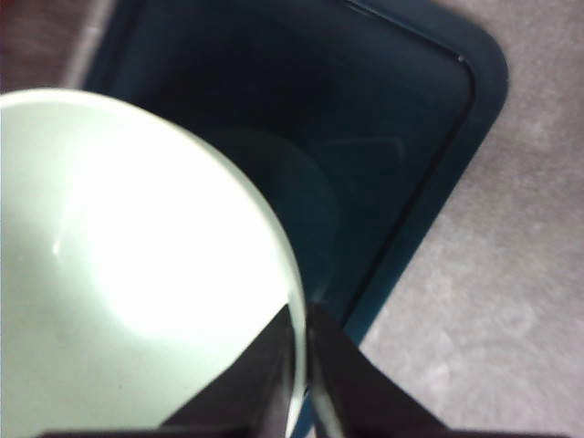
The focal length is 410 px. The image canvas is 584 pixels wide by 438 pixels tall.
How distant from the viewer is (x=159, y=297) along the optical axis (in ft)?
0.539

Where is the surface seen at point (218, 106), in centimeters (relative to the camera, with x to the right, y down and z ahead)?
(-3.5, -4.7, 17.6)

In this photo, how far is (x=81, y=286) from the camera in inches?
6.49

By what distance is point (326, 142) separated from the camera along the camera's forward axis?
171 mm

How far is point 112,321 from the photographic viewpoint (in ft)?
0.545

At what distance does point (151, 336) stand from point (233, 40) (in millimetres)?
125

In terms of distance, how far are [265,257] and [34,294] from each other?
93mm

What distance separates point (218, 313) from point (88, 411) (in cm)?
5.8

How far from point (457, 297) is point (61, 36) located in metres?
0.207

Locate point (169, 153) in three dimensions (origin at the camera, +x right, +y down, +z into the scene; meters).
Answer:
(-0.043, -0.021, 0.137)

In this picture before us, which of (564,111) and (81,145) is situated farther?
(564,111)

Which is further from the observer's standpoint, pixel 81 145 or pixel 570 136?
pixel 570 136

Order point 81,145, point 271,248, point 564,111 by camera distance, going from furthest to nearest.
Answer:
point 564,111, point 81,145, point 271,248

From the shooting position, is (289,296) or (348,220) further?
(348,220)

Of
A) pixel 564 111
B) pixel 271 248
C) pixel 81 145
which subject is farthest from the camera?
pixel 564 111

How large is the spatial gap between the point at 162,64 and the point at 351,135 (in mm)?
86

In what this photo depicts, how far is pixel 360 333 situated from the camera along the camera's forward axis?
17.8cm

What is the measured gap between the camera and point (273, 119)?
0.173 m

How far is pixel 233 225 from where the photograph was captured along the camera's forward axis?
0.145 m

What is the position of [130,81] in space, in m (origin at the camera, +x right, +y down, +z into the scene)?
(-0.073, -0.059, 0.179)

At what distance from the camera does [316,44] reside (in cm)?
16.6

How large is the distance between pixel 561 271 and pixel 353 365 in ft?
0.409

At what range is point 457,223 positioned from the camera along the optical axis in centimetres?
17.1
